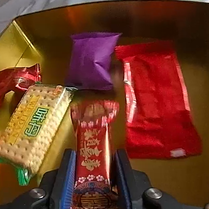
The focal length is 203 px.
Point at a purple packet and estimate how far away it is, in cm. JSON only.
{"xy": [91, 61], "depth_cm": 19.5}
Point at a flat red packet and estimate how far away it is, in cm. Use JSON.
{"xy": [157, 101], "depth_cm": 16.5}
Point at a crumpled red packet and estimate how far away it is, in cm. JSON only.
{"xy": [11, 83], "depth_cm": 22.3}
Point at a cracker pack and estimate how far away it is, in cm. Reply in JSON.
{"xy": [32, 127], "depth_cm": 18.2}
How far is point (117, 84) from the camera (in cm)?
20.6
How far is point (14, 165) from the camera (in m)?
0.172
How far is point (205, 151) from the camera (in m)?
0.143
